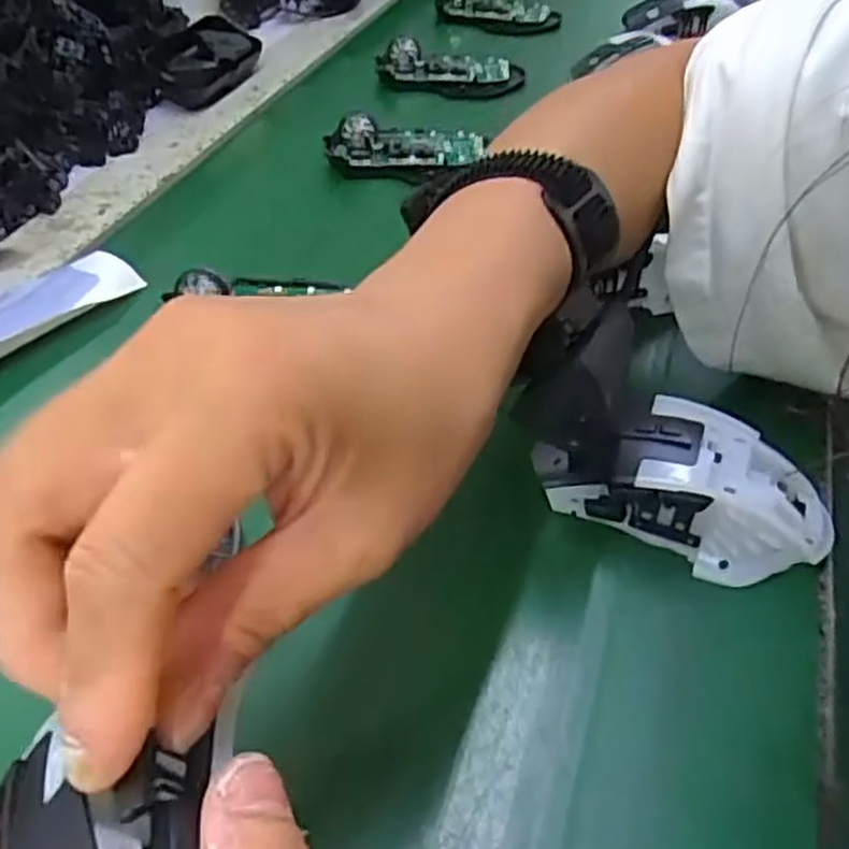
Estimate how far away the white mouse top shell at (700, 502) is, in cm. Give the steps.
Edges: (538, 443), (800, 563)
Physical span ≈ 11.2 cm
Apparent span = √((800 - 538)² + (563 - 443)²) = 288 px
Focal length ≈ 800 px
Depth = focal length × physical span / apparent span = 800 × 11.2 / 288 = 31.1 cm
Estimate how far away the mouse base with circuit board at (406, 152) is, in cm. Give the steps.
Edges: (322, 139), (485, 153)
Physical span ≈ 10.9 cm
Apparent span = √((485 - 322)² + (153 - 139)²) = 164 px
Depth = focal length × physical span / apparent span = 800 × 10.9 / 164 = 53.2 cm
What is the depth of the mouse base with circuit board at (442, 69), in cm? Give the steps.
Edges: (376, 59), (525, 81)
Physical span ≈ 12.0 cm
Apparent span = √((525 - 376)² + (81 - 59)²) = 151 px
Depth = focal length × physical span / apparent span = 800 × 12.0 / 151 = 63.6 cm
